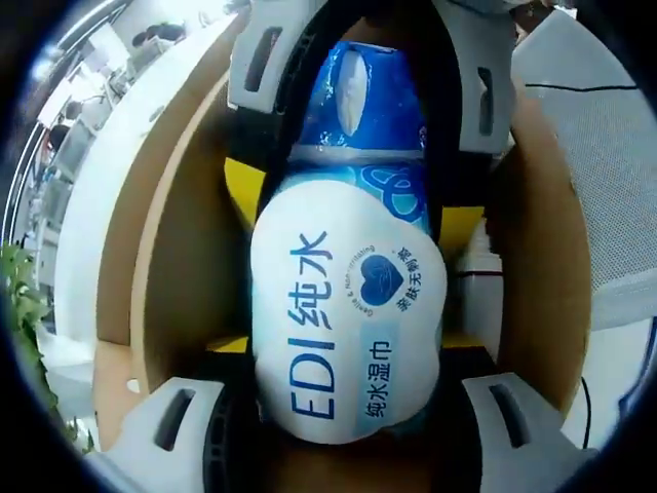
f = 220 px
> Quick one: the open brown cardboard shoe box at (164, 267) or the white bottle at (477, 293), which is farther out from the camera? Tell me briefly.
The white bottle.
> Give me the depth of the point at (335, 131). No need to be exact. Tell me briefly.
Close to 0.10 meters.
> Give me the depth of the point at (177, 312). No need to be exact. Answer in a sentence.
I'd say 0.06 meters.
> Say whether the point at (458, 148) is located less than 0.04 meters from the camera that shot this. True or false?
False
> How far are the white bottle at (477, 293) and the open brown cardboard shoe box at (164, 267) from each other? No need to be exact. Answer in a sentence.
They're about 0.14 meters apart.
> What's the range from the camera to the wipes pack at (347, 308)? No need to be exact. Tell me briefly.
Somewhere near 0.07 meters.
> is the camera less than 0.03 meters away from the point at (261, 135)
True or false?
False
